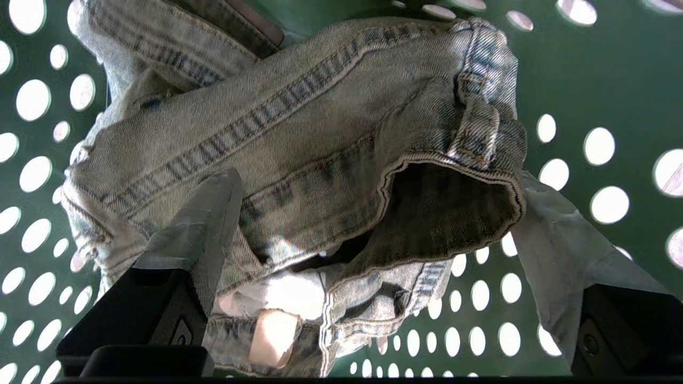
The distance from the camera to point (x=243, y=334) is 23.7 centimetres.
